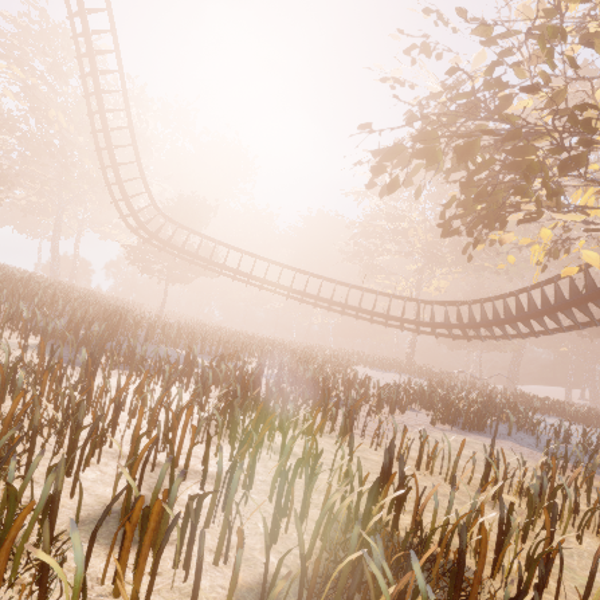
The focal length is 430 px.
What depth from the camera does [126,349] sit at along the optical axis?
43.0 feet

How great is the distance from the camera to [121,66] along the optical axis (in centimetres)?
2250

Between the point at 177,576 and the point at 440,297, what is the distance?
7232 cm

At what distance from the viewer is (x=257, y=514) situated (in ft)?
19.5

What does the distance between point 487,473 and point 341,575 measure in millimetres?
6684

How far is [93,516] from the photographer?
16.1 feet

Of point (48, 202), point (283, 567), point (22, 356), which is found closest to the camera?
point (283, 567)

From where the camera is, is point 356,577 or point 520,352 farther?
point 520,352

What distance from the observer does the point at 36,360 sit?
11286 mm

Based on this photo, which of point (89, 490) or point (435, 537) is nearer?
point (89, 490)

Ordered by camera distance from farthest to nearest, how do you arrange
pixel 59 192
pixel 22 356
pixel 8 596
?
pixel 59 192 > pixel 22 356 > pixel 8 596

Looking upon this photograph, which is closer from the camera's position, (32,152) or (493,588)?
(493,588)

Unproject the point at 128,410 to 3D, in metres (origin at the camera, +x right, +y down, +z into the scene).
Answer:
(-3.85, 2.46, 9.26)

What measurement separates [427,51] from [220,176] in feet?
191

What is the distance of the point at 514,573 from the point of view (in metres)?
6.05

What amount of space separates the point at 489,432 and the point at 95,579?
54.9 feet

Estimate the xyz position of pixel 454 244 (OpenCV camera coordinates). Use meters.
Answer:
(13.97, -4.92, 40.35)

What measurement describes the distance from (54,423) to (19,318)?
27.6 ft

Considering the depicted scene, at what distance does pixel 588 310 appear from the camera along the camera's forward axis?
641 inches

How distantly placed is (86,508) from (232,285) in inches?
2468

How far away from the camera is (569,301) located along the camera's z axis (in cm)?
1616

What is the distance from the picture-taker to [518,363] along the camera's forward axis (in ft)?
182

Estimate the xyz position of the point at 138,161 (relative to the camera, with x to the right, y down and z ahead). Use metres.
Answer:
(-8.88, -7.51, 23.47)
